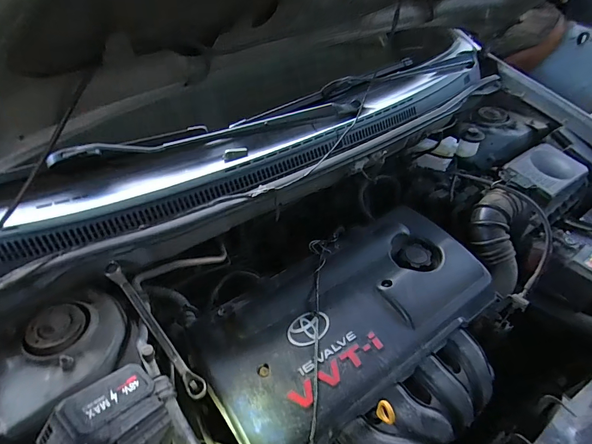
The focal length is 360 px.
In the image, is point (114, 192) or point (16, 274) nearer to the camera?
point (16, 274)

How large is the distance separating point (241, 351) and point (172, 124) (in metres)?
0.428

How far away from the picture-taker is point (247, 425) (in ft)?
1.674

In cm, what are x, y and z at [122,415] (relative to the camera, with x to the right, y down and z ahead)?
(-20.1, 22.3, 41.0)

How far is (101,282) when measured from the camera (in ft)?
1.933

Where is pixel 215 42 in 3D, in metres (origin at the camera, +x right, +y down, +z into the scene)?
(-0.110, -0.243, 0.481)

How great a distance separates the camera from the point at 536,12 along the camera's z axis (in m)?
1.596

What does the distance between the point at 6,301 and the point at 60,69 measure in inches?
14.24

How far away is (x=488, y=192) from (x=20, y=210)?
937 mm

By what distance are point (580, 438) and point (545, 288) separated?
330 mm

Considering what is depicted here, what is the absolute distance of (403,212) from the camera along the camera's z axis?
0.818m

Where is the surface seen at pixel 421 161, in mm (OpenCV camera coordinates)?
(356, -172, 1011)

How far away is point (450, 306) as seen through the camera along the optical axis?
2.229 ft

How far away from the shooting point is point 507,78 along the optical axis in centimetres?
110.4

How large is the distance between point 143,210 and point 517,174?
813mm

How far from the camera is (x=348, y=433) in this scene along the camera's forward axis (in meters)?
0.540

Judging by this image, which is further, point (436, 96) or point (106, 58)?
point (436, 96)

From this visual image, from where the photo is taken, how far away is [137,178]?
63.6 centimetres

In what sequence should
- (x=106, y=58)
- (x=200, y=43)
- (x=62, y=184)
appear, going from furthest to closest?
1. (x=62, y=184)
2. (x=200, y=43)
3. (x=106, y=58)

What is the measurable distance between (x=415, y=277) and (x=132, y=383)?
50.8cm

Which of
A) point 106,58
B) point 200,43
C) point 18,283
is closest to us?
point 106,58

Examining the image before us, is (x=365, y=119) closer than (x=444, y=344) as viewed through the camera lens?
No

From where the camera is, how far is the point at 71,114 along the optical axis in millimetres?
425
